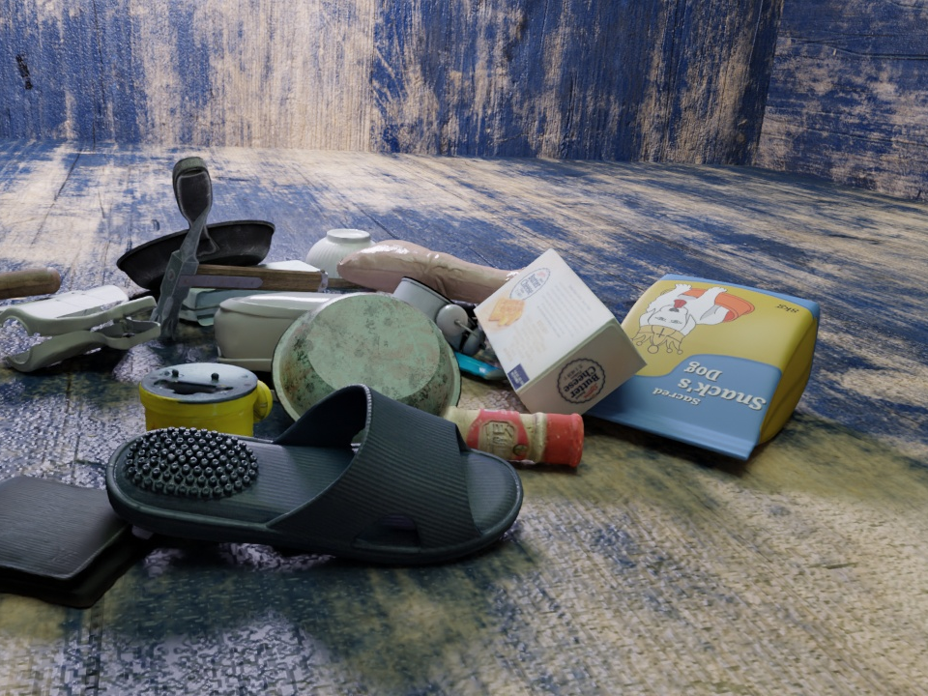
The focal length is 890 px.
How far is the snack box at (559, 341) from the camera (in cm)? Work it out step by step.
Edges: (508, 279), (599, 401)
True span parallel to the image plane ≈ 14.0 cm
Span in the image = sqrt((599 - 508)^2 + (401 - 279)^2) = 152 px
Depth = focal length * true span / span in the image = 890 * 14.0 / 152 = 82.0 cm
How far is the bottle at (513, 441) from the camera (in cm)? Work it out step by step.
Edges: (443, 417), (583, 425)
True span parallel to the image plane ≈ 10.9 cm
Span in the image = sqrt((583 - 443)^2 + (425 - 417)^2) = 140 px
Depth = focal length * true span / span in the image = 890 * 10.9 / 140 = 69.3 cm
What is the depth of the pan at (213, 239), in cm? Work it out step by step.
Edges: (201, 159), (129, 279)
True span parallel to the image plane ≈ 15.3 cm
Span in the image = sqrt((201 - 129)^2 + (279 - 159)^2) = 140 px
Depth = focal length * true span / span in the image = 890 * 15.3 / 140 = 97.3 cm
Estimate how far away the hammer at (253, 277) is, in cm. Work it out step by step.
Edges: (165, 340), (355, 284)
True span parallel to the image plane ≈ 22.4 cm
Span in the image = sqrt((355 - 165)^2 + (340 - 284)^2) = 198 px
Depth = focal length * true span / span in the image = 890 * 22.4 / 198 = 100.7 cm
